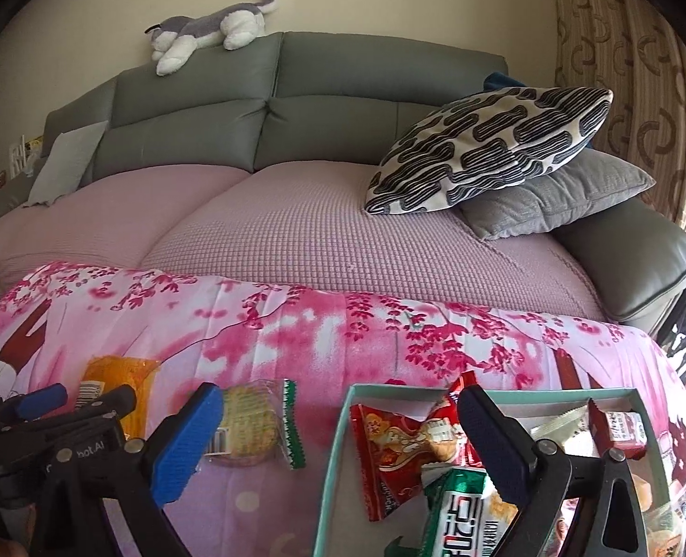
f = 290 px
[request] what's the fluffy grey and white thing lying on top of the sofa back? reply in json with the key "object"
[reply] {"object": "stuffed animal"}
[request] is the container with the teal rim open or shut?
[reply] open
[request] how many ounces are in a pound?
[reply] 16 ounces
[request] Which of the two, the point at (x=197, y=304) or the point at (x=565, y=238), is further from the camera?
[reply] the point at (x=565, y=238)
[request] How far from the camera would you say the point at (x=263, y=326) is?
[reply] 237 mm
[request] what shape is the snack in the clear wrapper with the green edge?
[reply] round
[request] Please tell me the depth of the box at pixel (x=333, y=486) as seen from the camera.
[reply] 122 mm
